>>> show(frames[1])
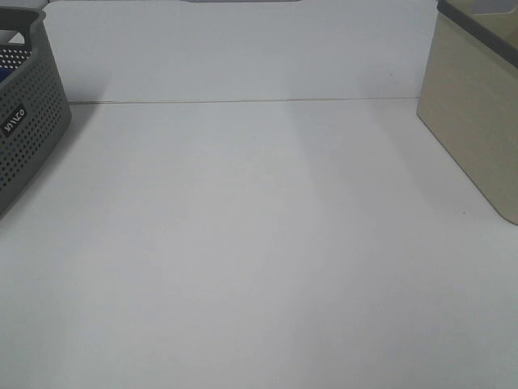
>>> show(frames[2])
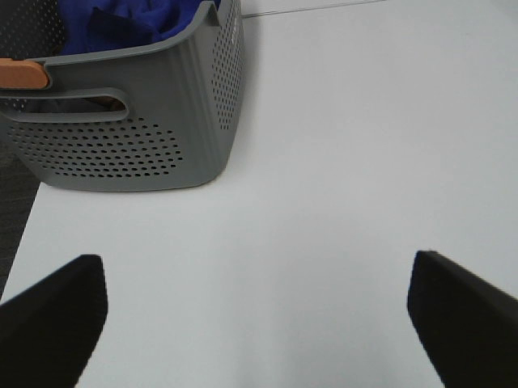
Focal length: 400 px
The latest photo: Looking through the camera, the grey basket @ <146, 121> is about 37.1 centimetres away.
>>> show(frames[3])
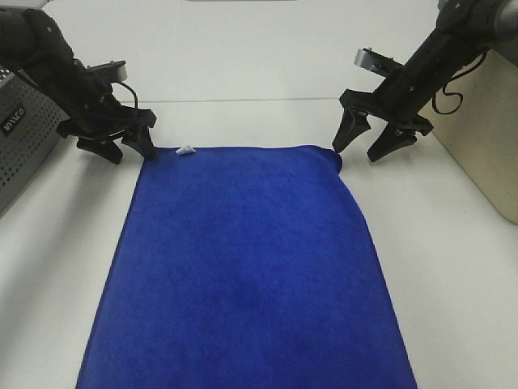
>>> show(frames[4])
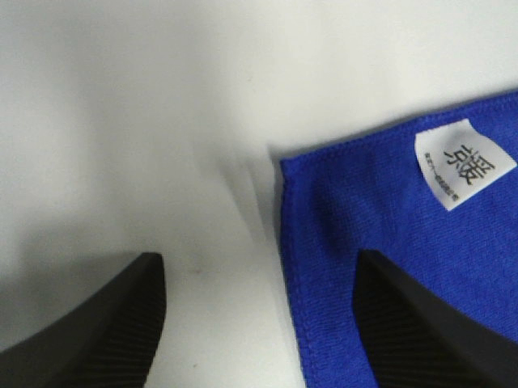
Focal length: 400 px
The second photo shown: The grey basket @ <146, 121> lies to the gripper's left.
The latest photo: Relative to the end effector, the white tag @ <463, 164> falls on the right.
